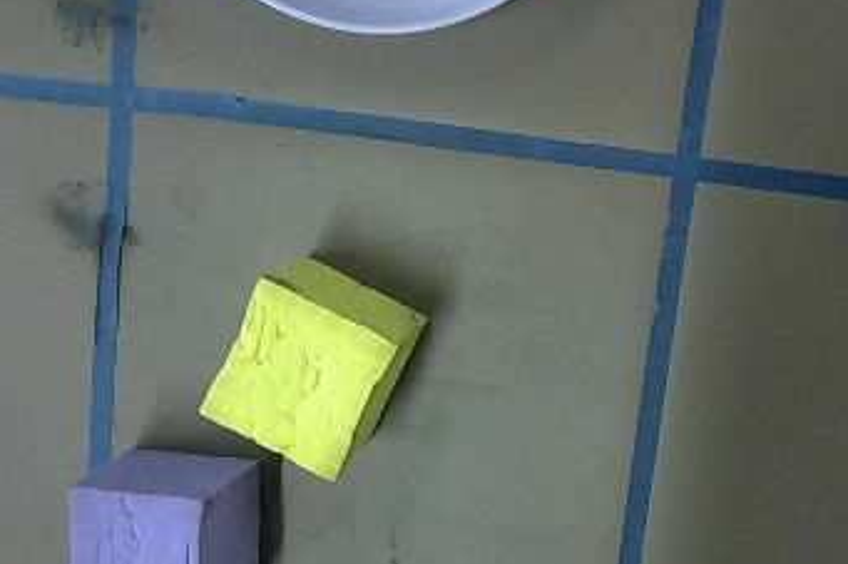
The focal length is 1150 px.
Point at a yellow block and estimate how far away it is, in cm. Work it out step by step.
Location: (314, 368)
Opposite edges: (269, 450), (355, 279)
Apparent size = sqrt((355 - 269)^2 + (450 - 279)^2) = 191 px
Real size ≈ 7.8 cm
Distance = focal length * real size / apparent size = 1150 * 7.8 / 191 = 47.0 cm
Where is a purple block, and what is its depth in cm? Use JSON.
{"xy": [167, 545], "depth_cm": 45.6}
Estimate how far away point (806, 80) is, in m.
0.47
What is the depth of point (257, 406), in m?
0.44
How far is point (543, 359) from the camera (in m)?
0.49
